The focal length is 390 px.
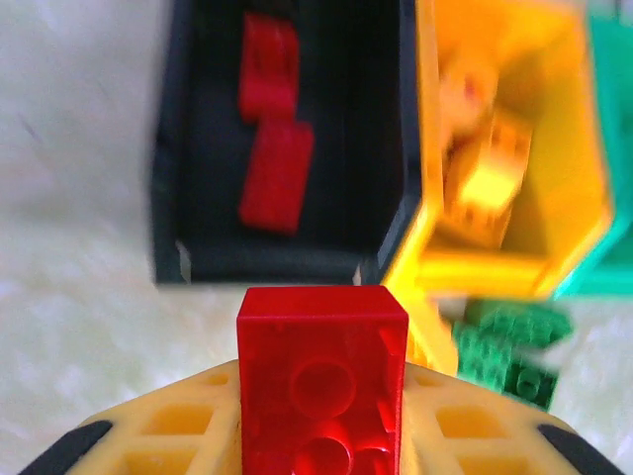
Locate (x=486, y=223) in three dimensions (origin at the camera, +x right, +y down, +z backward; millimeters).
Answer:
(111, -9, -253)

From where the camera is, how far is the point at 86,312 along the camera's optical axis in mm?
208

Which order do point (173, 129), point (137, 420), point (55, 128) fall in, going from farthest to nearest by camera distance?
1. point (55, 128)
2. point (173, 129)
3. point (137, 420)

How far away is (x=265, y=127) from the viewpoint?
0.226 metres

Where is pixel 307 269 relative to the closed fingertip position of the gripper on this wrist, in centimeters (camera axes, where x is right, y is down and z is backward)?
(-0.6, -1.3, -10.7)

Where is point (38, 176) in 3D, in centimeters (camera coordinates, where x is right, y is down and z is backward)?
(-15.2, -3.3, -21.0)

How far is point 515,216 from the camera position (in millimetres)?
270

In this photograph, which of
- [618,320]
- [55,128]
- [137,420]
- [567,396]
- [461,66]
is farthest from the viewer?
[618,320]

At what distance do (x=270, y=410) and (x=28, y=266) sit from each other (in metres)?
0.197

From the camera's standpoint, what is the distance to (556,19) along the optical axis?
0.780ft

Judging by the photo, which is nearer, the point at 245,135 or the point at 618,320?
the point at 245,135

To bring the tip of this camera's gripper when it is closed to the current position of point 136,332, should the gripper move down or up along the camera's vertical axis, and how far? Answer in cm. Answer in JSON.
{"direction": "down", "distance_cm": 2.3}

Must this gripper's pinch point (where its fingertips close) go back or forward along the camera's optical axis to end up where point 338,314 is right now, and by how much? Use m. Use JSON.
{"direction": "back", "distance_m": 0.027}

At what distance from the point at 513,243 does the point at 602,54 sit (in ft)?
0.419

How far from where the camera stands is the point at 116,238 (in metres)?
0.217

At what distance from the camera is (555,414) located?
0.946 feet

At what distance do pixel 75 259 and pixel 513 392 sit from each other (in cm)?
28.8

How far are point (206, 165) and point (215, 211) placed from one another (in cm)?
2.8

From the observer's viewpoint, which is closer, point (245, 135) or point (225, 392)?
point (225, 392)

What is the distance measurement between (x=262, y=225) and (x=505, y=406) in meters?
0.167

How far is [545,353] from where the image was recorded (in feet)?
0.961

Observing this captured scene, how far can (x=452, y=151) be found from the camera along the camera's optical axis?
0.255 meters

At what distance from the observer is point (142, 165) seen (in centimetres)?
22.6

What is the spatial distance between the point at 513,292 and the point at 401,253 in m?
0.096

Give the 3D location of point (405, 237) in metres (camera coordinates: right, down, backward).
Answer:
(0.044, 0.000, -0.194)

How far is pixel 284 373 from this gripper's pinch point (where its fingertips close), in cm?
2.8

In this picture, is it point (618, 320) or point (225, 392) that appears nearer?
point (225, 392)
